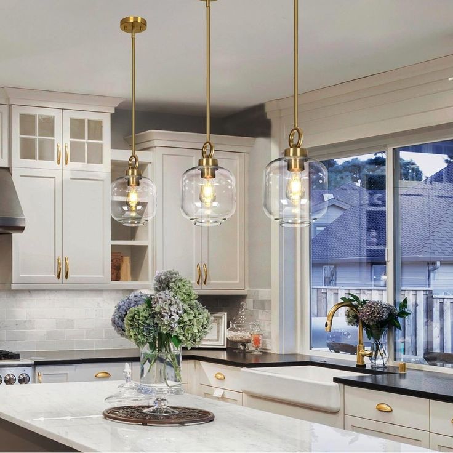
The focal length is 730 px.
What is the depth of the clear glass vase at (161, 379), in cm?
266.2
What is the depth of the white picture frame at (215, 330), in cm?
533.2
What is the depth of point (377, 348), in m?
4.359
